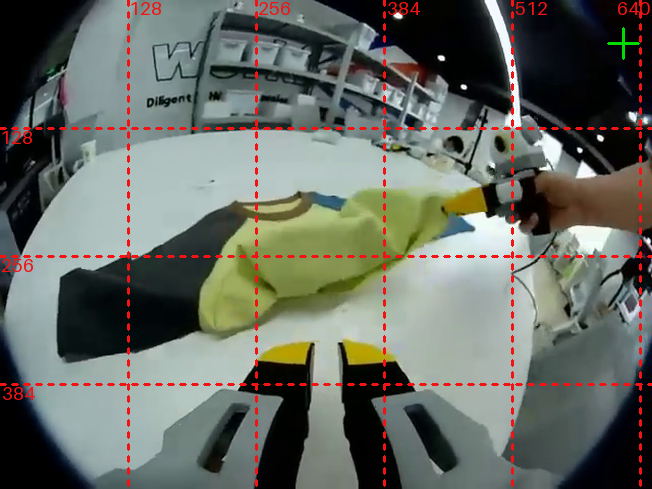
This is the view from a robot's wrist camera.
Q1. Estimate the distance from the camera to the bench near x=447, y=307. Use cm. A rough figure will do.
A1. Approx. 24 cm

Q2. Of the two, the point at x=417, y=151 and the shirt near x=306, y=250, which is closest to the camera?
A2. The shirt near x=306, y=250

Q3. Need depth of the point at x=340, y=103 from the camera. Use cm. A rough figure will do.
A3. Approx. 281 cm

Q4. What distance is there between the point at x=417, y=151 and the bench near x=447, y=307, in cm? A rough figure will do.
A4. Approx. 126 cm

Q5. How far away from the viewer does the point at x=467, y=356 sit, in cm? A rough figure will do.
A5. Approx. 18 cm

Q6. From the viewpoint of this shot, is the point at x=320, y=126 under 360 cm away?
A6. Yes

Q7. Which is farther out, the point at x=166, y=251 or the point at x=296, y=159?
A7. The point at x=296, y=159

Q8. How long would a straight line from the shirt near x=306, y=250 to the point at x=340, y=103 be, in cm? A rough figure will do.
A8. Approx. 339 cm

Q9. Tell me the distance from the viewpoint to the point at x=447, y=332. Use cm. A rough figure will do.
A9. Approx. 21 cm

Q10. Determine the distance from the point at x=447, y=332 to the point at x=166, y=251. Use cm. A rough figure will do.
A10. Approx. 34 cm

